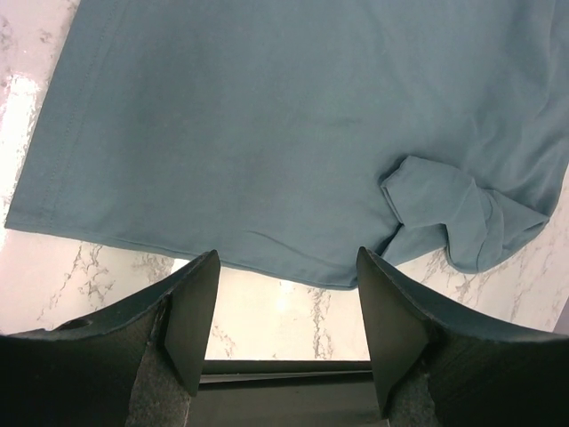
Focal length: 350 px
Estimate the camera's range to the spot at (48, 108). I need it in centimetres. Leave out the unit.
20.6
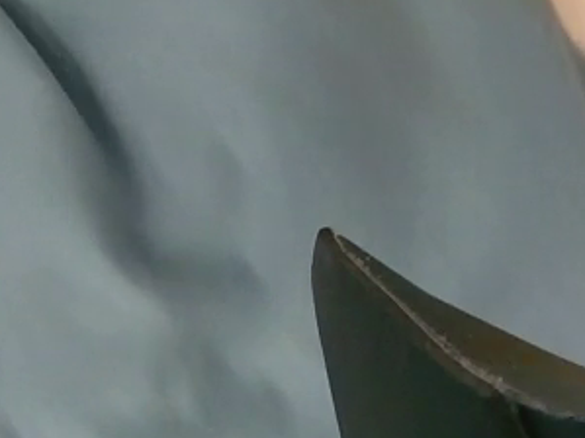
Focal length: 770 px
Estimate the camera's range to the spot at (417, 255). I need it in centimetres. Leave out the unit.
26.7
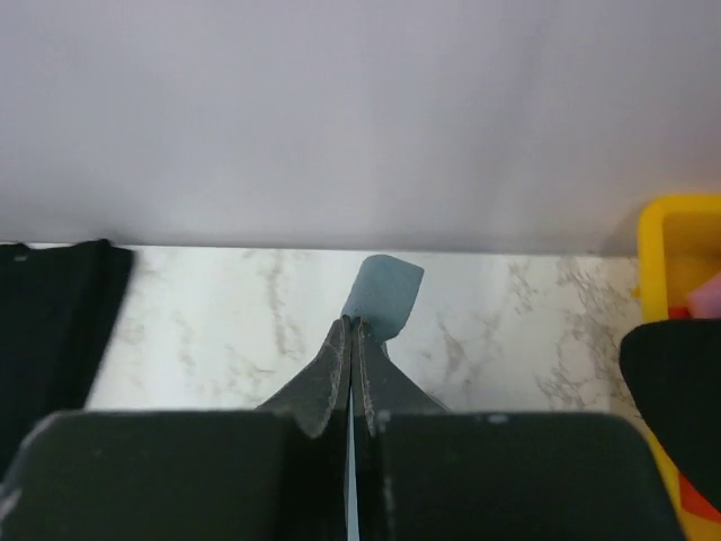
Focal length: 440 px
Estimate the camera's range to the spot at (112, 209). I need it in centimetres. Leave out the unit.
42.0
